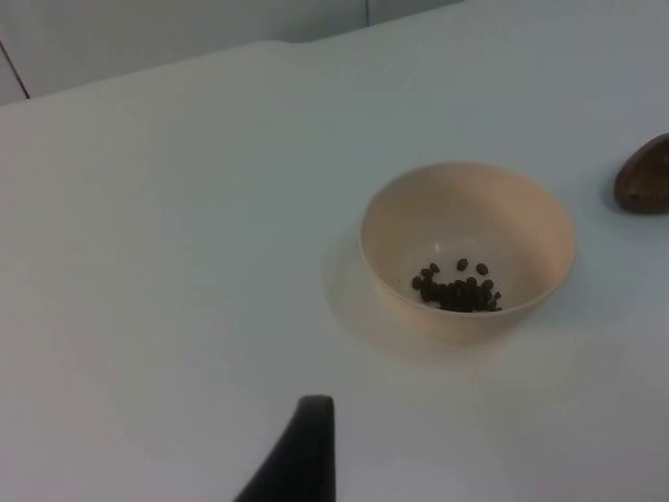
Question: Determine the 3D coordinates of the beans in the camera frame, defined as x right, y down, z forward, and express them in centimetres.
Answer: (9.1, 2.1, 49.0)

